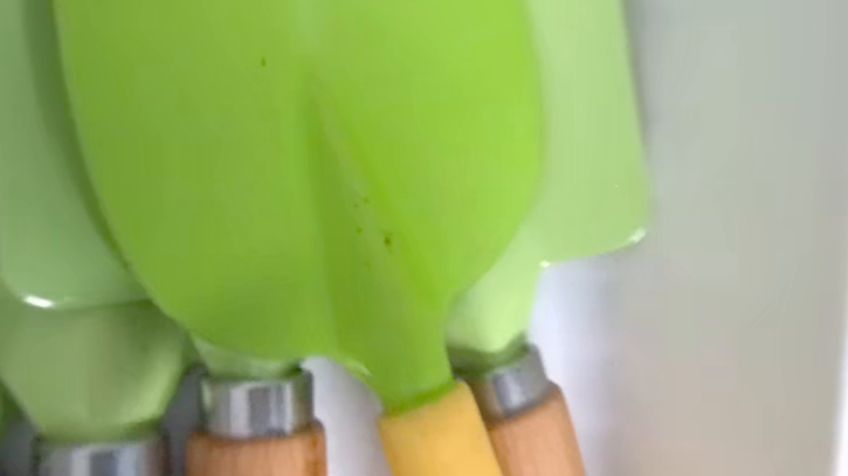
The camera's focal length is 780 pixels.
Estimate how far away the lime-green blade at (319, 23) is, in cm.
10.7
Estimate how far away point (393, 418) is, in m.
0.124
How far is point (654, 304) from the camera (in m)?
0.143
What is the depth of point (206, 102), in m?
0.104
